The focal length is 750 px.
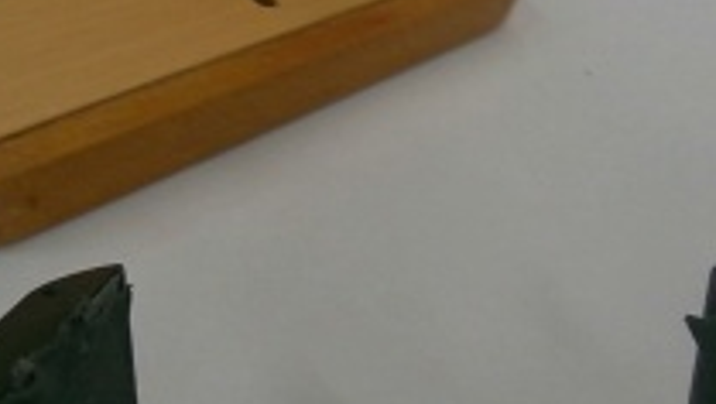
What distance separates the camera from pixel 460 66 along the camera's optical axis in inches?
8.70

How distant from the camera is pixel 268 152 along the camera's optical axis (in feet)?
0.60

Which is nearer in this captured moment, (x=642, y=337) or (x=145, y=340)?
(x=145, y=340)

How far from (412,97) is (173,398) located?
4.22 inches

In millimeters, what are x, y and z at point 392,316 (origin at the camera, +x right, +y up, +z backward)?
(7, -25, -162)

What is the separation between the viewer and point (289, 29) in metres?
0.18

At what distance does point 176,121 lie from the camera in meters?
0.16

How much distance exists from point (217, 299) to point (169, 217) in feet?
0.08

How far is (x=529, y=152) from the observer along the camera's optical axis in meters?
0.20

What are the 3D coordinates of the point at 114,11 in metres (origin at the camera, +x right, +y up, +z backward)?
(-0.055, 0.043, -0.172)

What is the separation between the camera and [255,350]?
5.92 inches

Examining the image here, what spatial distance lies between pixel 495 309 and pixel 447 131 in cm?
5.5

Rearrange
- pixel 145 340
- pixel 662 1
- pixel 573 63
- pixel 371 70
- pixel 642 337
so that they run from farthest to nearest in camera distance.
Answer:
pixel 662 1, pixel 573 63, pixel 371 70, pixel 642 337, pixel 145 340

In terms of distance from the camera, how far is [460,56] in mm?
224

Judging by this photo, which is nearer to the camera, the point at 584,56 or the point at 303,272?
the point at 303,272

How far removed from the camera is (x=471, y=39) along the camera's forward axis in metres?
0.23

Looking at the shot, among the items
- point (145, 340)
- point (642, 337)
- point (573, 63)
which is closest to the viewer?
point (145, 340)

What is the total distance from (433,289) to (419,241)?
0.044 ft

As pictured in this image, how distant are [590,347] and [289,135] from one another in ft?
0.29

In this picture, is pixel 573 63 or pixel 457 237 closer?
pixel 457 237

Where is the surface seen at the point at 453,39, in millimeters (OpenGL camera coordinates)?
(27, 46, -218)

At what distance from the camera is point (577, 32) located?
0.24 metres
